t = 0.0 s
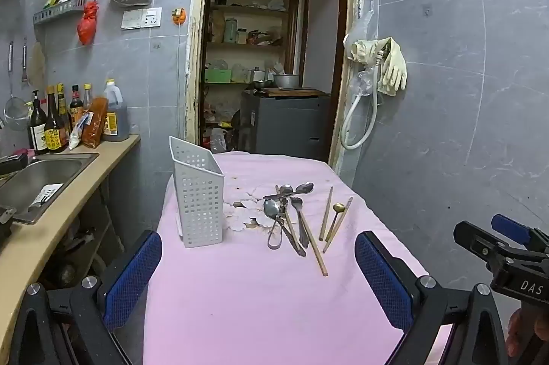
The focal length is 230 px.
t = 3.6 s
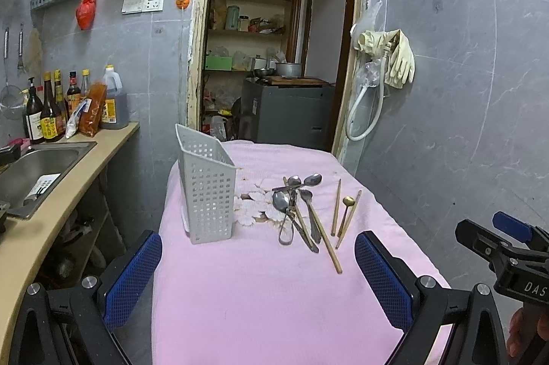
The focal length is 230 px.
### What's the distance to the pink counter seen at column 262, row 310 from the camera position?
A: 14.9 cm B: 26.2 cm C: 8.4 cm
B: 26.2 cm

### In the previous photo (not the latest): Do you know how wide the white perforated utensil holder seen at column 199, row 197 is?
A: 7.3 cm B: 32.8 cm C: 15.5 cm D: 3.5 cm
A: 7.3 cm

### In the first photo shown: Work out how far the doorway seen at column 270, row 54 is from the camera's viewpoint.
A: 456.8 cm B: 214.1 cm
B: 214.1 cm

